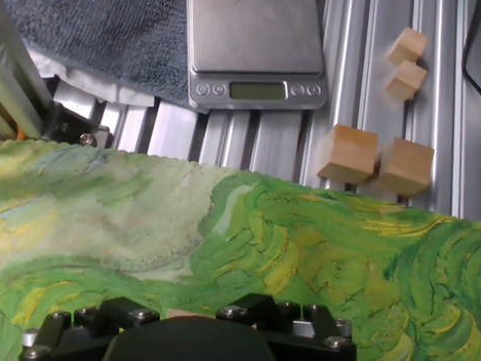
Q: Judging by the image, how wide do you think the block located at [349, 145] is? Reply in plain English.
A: A gripper closing on the block located at [349, 145] needs an opening of about 1.5in.
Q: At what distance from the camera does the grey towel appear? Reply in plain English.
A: The camera depth at the grey towel is 14.0in.
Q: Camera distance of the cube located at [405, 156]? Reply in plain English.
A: In camera coordinates, the cube located at [405, 156] has a depth of 13.1in.
